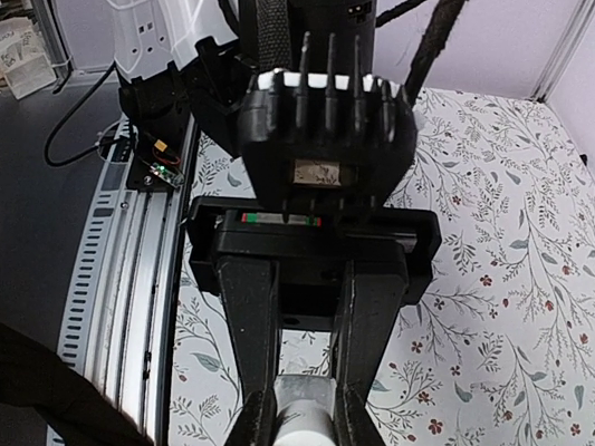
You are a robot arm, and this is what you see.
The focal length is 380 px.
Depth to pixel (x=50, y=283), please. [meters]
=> 0.40 m
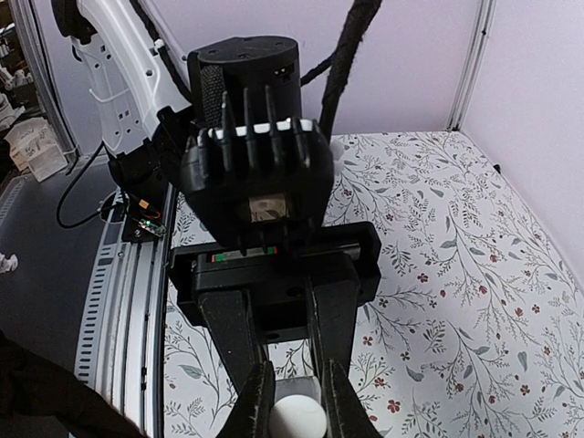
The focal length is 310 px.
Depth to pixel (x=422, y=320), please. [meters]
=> 0.39 m
